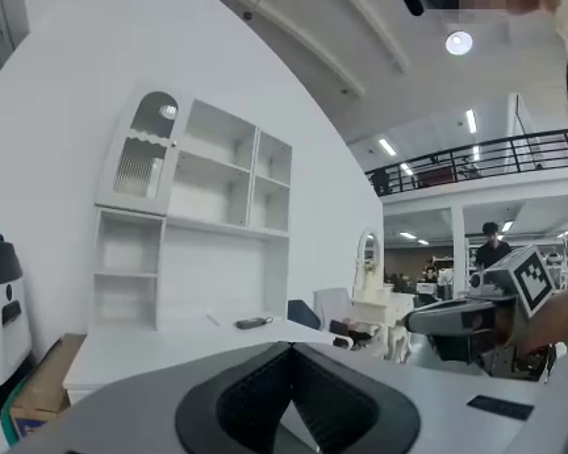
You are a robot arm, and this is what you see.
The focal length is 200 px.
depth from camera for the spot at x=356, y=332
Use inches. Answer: ~60.7 inches
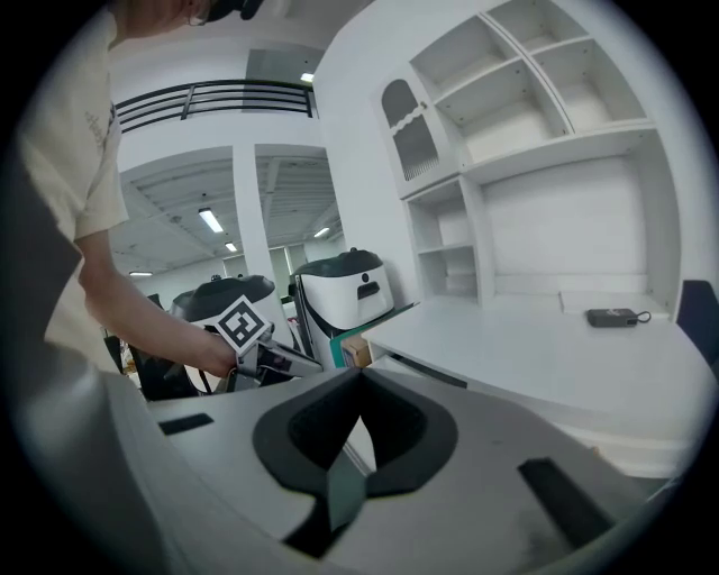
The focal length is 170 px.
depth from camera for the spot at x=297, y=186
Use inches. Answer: ~109.8 inches
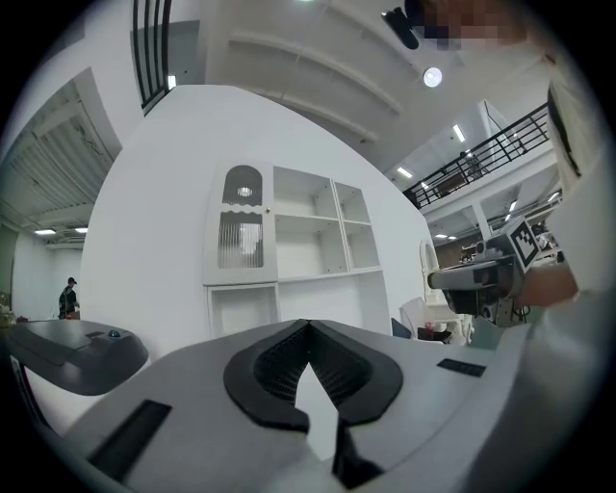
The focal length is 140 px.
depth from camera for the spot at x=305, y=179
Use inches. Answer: ~36.3 inches
